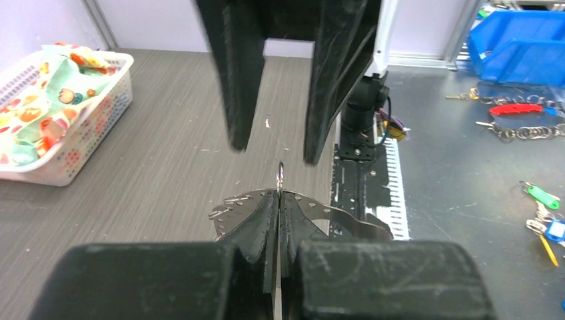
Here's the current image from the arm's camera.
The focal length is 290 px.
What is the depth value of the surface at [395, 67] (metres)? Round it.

The surface at [395, 67] sits about 0.77 metres away.

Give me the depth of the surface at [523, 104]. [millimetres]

Roughly 650 millimetres.

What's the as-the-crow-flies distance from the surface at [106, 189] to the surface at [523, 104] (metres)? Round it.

Roughly 0.91 metres in a straight line.

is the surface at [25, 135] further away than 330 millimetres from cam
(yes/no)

Yes.

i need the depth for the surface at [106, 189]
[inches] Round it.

Roughly 22 inches.

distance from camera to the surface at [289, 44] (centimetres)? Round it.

About 81 centimetres from the camera.

